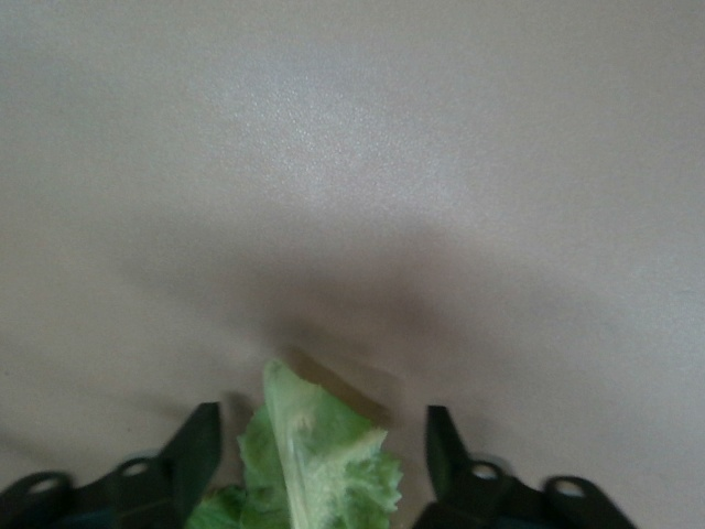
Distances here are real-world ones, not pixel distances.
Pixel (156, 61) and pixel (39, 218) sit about 2.9 in from each other.
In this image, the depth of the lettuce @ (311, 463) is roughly 5.5 in.
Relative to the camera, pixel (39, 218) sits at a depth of 6.3 in.
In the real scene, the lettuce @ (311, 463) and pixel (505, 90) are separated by 5.7 in, point to point.
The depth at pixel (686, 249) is 6.1 in.
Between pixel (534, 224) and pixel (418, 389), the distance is 3.0 in.
